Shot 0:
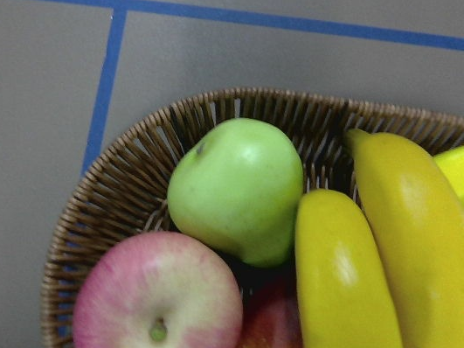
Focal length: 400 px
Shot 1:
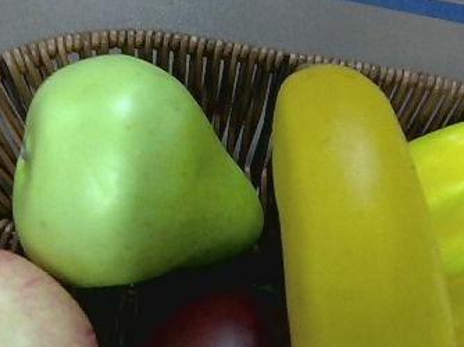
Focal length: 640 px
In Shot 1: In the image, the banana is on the right.
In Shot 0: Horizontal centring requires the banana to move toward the left.
